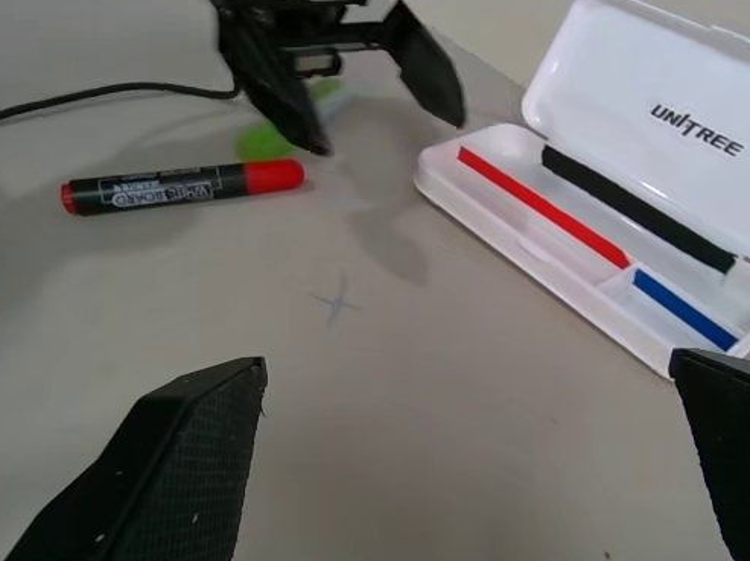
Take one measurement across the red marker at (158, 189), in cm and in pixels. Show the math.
True span ≈ 12.0 cm
Endpoints: (61, 200), (303, 173)
Span in the image = √((303 - 61)² + (200 - 173)²) = 244 px
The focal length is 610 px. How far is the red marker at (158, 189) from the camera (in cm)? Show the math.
Distance from the camera = focal length · true span / span in the image = 610 · 12.0 / 244 = 30.0 cm
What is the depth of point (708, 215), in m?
0.32
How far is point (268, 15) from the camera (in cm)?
27.1
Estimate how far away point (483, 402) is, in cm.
24.8
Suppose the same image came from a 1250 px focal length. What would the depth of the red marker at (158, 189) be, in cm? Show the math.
Distance from the camera = focal length · true span / span in the image = 1250 · 12.0 / 244 = 61.5 cm
